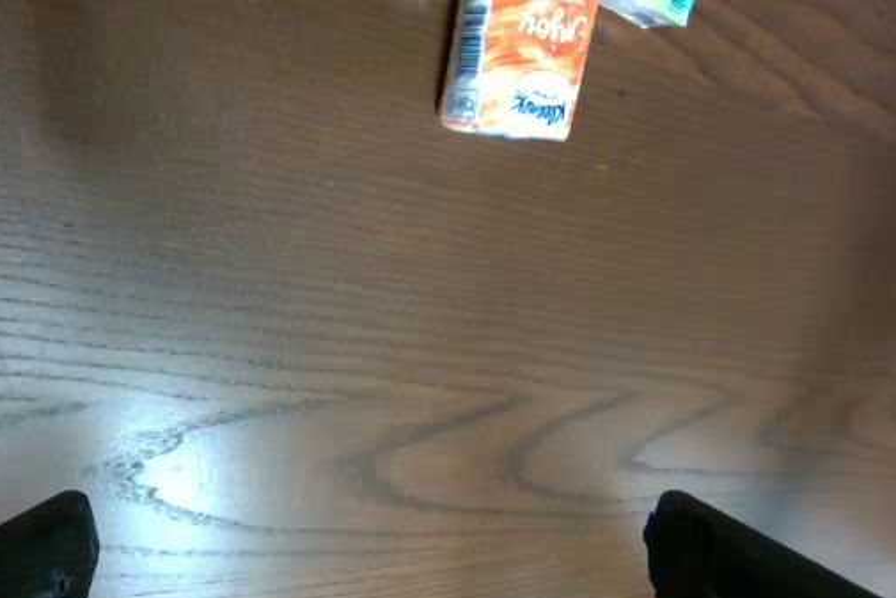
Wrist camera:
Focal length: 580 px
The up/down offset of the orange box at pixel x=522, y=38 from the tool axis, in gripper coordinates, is 7.3 cm up.
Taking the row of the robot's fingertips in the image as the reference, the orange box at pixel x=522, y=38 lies above it.
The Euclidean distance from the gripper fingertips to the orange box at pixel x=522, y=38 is 19.9 cm.
